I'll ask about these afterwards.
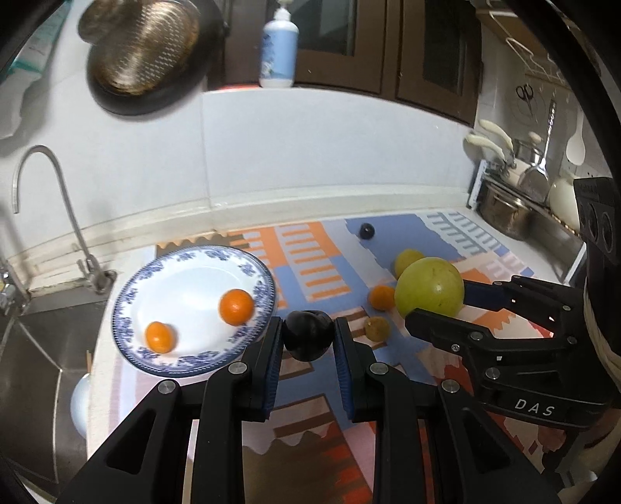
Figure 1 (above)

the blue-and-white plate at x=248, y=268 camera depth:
12.6 inches
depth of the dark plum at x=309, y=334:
4.2 inches
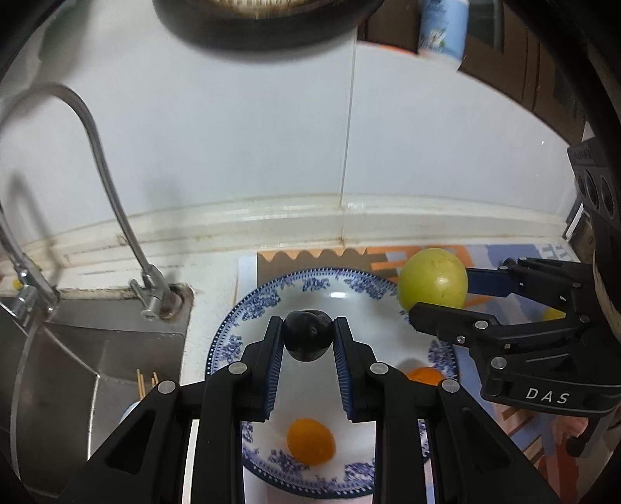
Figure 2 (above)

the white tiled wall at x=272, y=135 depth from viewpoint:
8.8 inches
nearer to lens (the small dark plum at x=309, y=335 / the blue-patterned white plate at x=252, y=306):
The small dark plum
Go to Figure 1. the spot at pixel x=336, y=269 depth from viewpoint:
13.5 inches
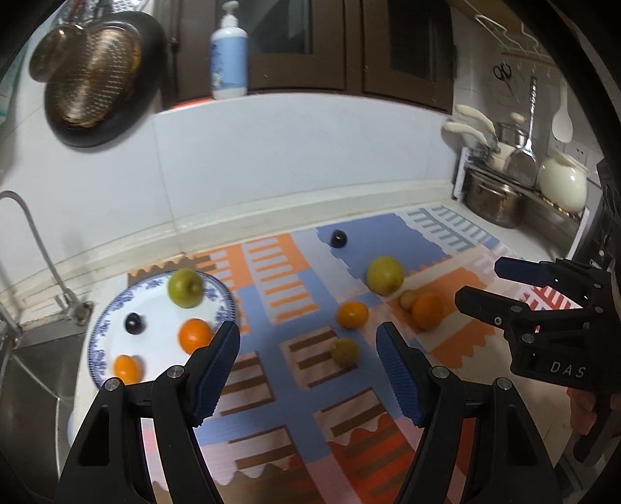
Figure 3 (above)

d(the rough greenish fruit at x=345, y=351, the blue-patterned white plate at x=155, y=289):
11.0 inches
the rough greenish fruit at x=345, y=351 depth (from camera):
8.4 inches
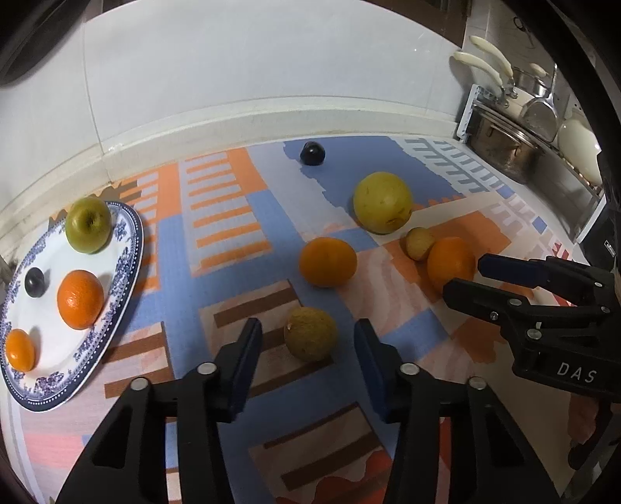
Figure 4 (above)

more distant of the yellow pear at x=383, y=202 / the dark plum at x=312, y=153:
The dark plum
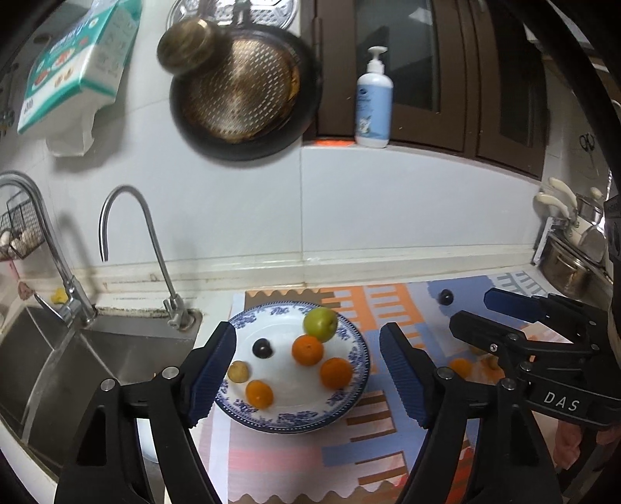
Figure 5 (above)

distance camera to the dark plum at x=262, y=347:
11.7 inches
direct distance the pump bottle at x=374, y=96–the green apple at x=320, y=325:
14.1 inches
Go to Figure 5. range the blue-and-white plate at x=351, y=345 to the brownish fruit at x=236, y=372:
6.2 inches
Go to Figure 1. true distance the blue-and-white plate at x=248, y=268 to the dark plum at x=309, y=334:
9.0 inches
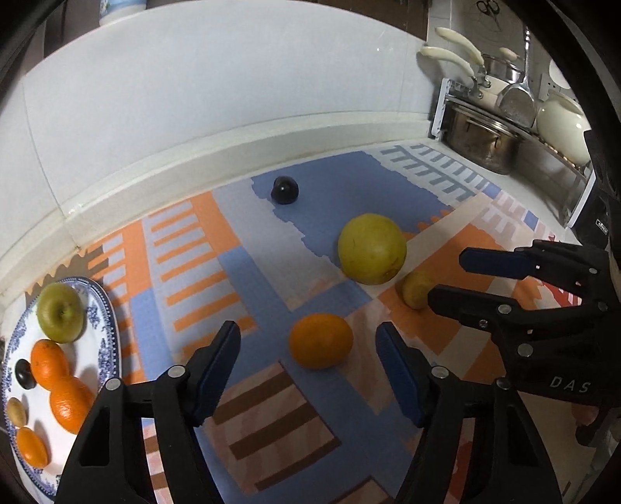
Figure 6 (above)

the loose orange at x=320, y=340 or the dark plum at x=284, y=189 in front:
The loose orange
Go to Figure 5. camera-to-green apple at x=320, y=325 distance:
12.2 inches
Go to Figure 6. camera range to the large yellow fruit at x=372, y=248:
5.8 inches
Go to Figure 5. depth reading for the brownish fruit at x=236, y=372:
10.4 inches
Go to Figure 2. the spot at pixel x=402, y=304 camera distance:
5.6 inches
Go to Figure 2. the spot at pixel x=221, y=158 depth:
9.1 inches
